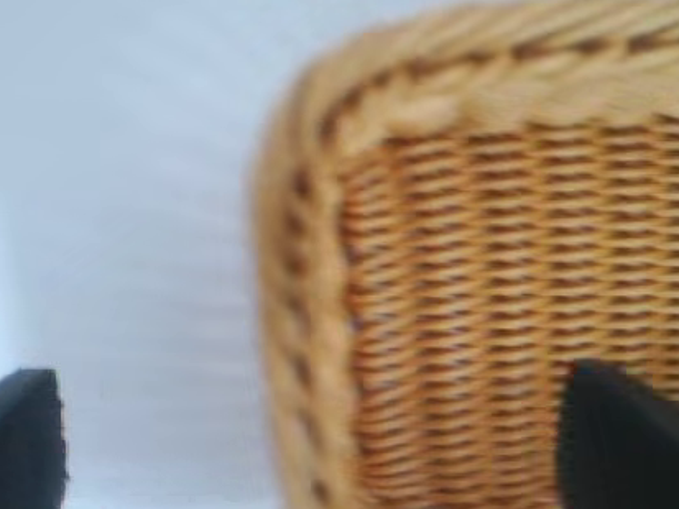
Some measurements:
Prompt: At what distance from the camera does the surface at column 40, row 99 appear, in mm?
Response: The depth is 214mm.

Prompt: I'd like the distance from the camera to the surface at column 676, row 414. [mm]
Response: Approximately 104mm.

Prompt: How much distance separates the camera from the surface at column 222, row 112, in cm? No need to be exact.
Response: Maybe 23cm.

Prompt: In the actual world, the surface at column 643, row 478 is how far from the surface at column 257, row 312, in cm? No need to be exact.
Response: About 16cm.

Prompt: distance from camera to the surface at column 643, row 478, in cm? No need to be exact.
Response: 10cm, roughly.

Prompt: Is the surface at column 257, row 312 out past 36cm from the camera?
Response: No

